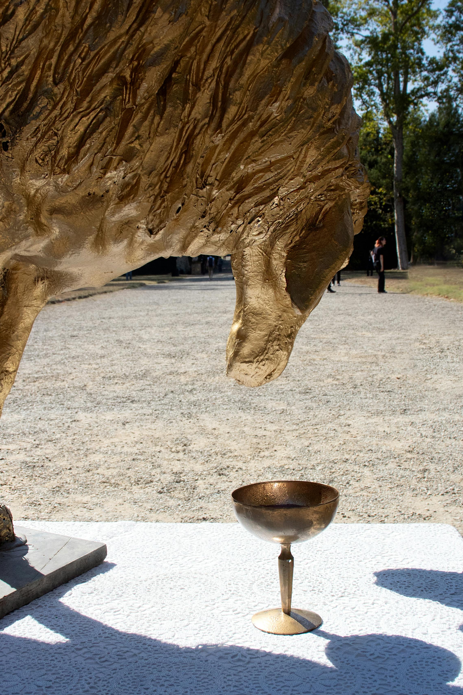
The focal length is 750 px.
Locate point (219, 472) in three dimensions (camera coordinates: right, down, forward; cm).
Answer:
(-7, 77, 465)

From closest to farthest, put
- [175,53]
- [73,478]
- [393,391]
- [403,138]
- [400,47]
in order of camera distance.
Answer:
1. [175,53]
2. [73,478]
3. [393,391]
4. [400,47]
5. [403,138]

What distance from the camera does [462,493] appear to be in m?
4.24

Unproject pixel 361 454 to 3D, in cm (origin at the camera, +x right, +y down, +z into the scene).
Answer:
(87, 71, 504)

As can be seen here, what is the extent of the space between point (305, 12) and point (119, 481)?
3239 mm

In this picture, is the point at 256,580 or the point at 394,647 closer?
the point at 394,647

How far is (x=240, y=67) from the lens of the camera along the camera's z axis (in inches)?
67.8

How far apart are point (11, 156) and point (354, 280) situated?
93.2 feet

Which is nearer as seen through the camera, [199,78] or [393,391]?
[199,78]

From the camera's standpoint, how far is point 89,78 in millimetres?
1657

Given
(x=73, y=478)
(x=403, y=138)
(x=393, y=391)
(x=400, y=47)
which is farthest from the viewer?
(x=403, y=138)

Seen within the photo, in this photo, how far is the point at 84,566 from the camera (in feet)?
8.10

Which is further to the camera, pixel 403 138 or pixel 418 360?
pixel 403 138

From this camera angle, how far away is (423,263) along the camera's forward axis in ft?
132

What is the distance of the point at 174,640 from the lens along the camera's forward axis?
78.5 inches

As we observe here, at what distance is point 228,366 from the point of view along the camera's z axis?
227 cm

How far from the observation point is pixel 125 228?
1904mm

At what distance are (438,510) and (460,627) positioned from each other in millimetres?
1915

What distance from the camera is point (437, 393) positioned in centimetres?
698

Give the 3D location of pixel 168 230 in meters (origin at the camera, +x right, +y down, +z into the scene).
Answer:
(-0.16, -0.30, 1.94)

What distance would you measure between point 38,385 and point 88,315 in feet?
23.9

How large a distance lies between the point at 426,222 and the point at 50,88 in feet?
126

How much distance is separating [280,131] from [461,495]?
296cm
